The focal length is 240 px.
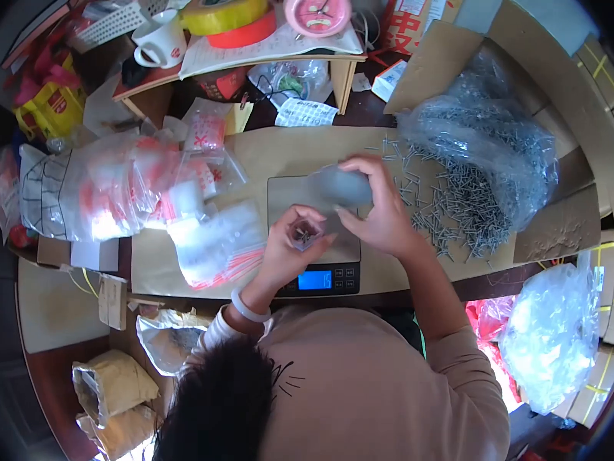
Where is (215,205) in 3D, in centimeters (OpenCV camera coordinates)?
(-17.8, -4.8, 43.6)

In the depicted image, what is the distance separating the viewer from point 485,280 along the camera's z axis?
0.432 m

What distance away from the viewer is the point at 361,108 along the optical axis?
49.8cm

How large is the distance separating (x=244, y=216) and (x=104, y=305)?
23.40 inches

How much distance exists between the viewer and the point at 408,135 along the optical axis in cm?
46.7

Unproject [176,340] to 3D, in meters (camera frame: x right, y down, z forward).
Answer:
(-0.410, 0.352, 0.607)

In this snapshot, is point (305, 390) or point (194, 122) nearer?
point (305, 390)

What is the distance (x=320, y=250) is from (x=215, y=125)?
1.184ft

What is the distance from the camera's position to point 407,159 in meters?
0.473

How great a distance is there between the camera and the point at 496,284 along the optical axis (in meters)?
0.434

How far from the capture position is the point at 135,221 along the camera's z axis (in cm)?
37.1

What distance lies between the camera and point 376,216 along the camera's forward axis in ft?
0.854

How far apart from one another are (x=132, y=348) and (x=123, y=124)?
978 millimetres

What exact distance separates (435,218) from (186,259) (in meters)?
0.517

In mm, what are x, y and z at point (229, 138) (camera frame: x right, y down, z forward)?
(-171, -205, 481)

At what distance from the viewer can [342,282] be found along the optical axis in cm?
41.9

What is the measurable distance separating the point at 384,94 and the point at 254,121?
1.038 ft

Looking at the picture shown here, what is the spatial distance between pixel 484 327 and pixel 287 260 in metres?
0.763

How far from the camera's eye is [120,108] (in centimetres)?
38.5

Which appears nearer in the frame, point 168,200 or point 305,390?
point 305,390
